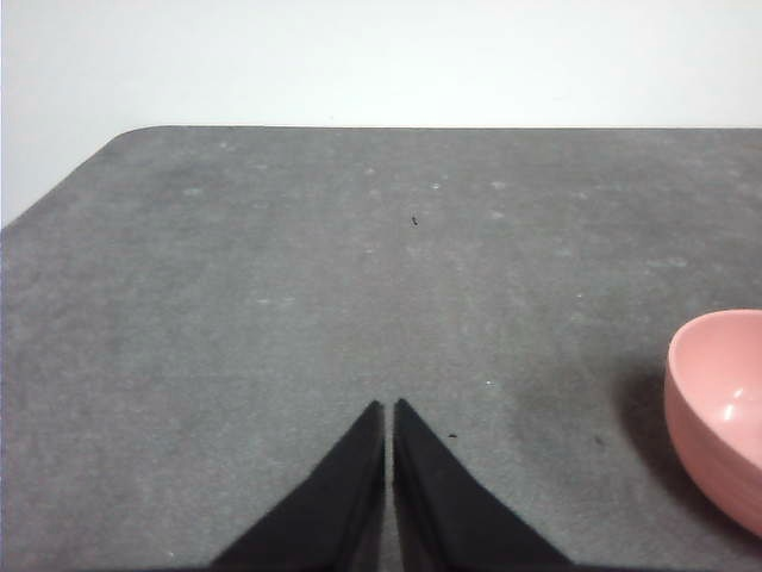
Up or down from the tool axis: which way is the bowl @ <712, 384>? down
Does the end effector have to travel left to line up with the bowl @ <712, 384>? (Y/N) N
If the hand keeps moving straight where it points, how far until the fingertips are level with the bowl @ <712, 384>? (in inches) 5.0
